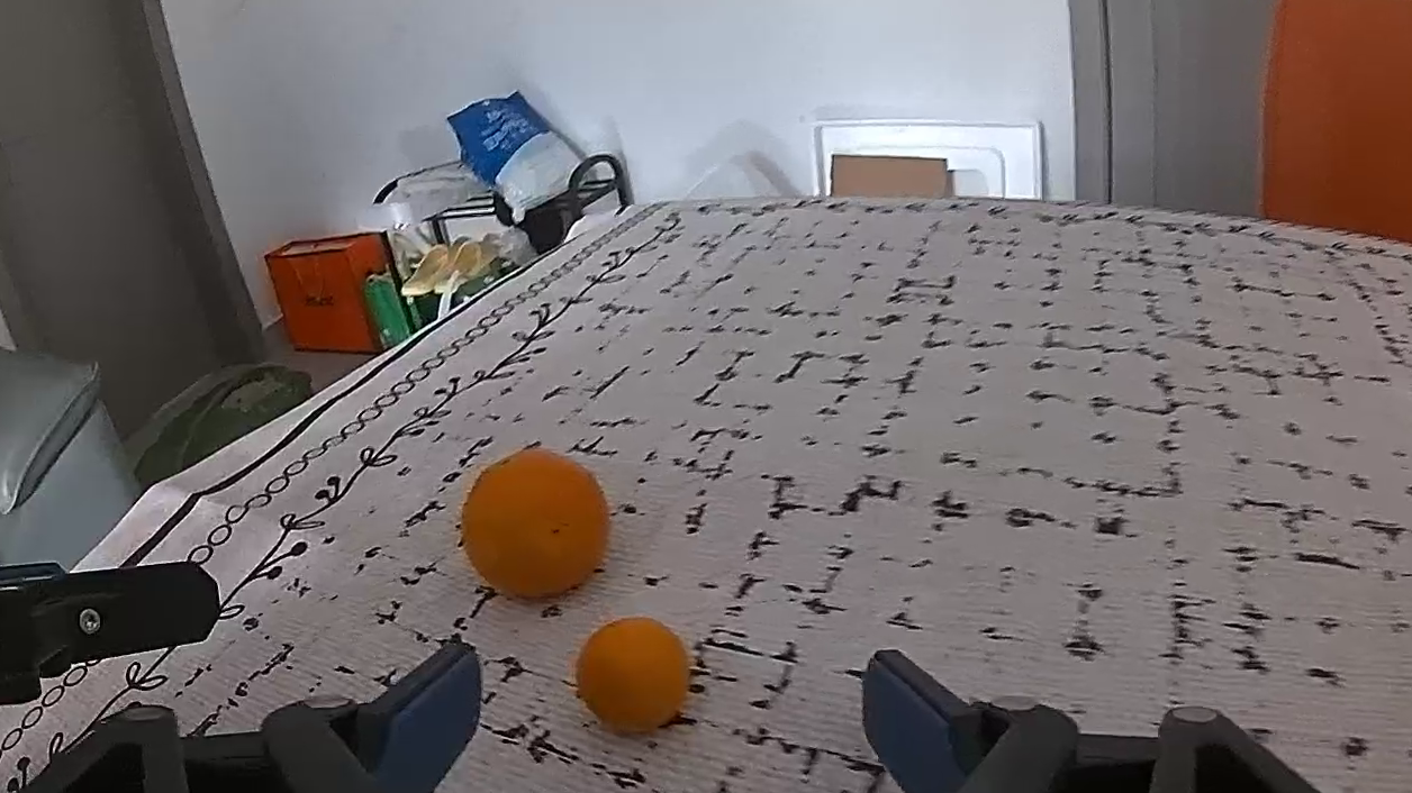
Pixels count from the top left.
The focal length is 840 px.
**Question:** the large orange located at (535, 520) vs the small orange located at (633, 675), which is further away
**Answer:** large orange

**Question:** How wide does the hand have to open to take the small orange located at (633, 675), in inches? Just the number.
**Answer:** 1.0

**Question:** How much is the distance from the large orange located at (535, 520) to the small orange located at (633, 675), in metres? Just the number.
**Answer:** 0.055

